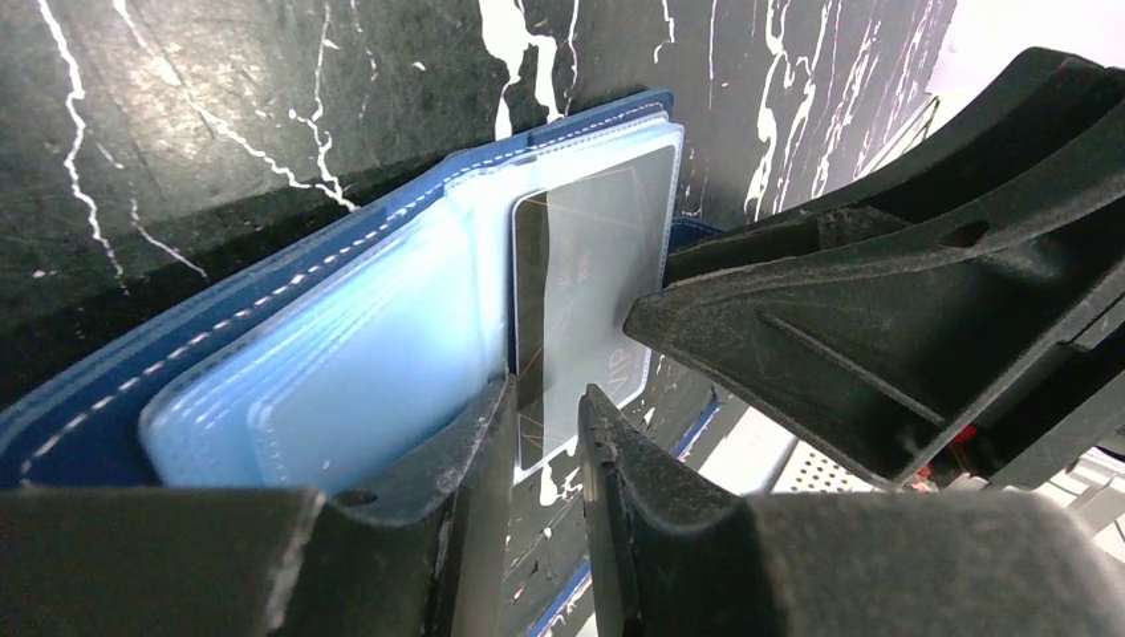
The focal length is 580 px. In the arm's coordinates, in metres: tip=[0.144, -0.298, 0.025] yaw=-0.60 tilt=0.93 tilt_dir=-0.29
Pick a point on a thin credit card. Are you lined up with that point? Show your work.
Thin credit card: pixel (588, 224)
Where the gripper would land if lowered straight down: (539, 390)
Error right in the image ≈ 0.016 m
Error up in the image ≈ 0.042 m
Image right, in the arm's axes = (cos(yaw), sin(yaw)) = (cos(-0.60), sin(-0.60)) = (0.825, -0.565)
Image up, in the arm's axes = (-sin(yaw), cos(yaw)) = (0.565, 0.825)
Move = error right * image right + error up * image up = 0.016 * (0.825, -0.565) + 0.042 * (0.565, 0.825) = (0.037, 0.026) m
Target = tip + move = (0.144, -0.298) + (0.037, 0.026) = (0.181, -0.272) m
Length of the move = sqrt(0.037^2 + 0.026^2) = 0.045 m
Lined up (within 0.02 m)? 0.045 >= 0.02, so no
